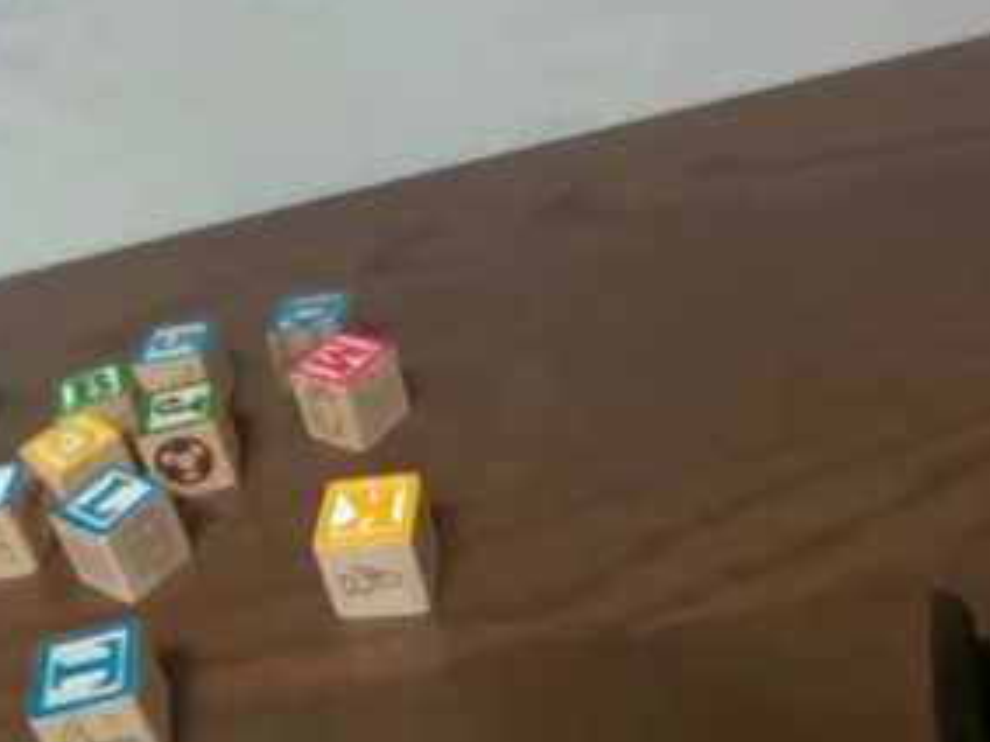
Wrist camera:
From where this photo was taken, how far away is the blue-faced cube at (x=124, y=540), in millimeters?
369 mm
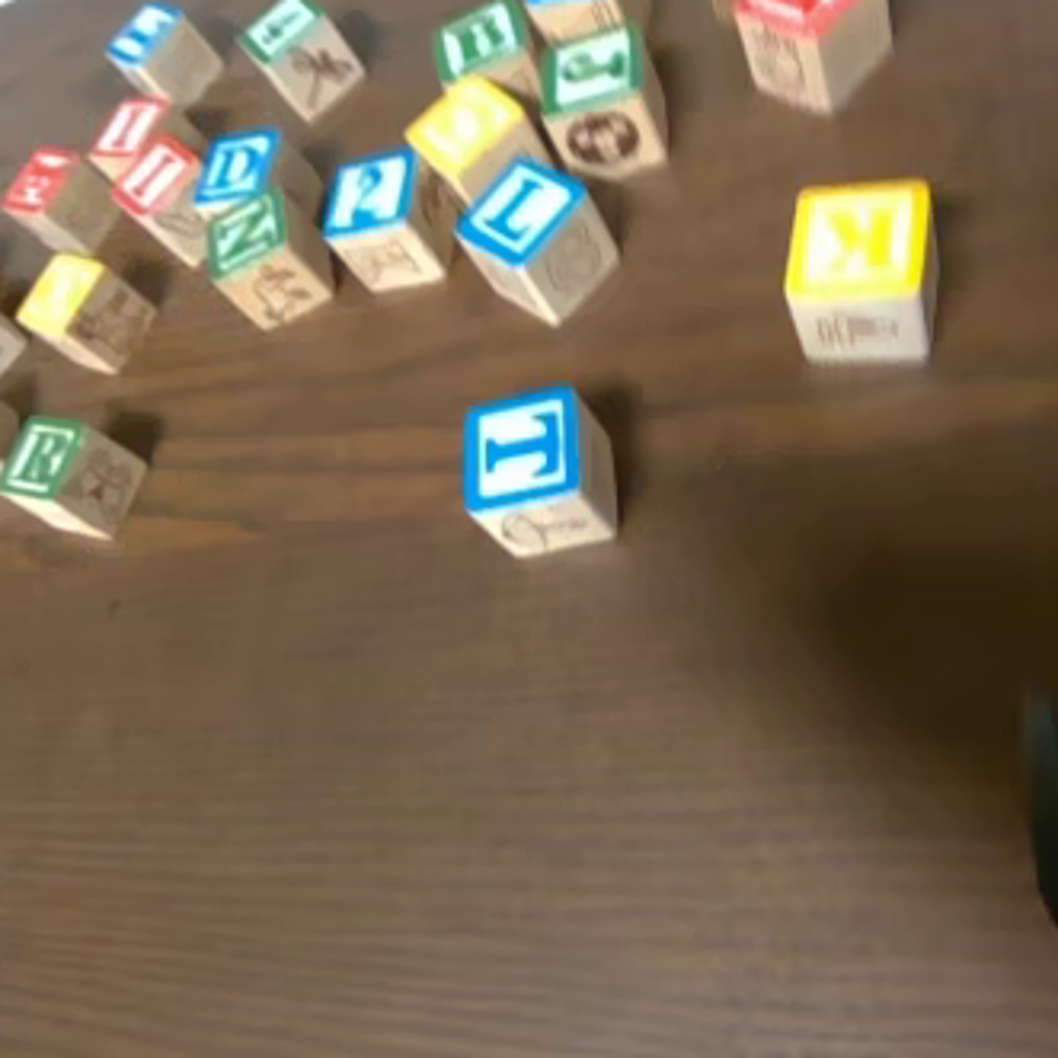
From where this photo was taken, how far away is the yellow cube at (x=861, y=254), in millimeters?
238 mm
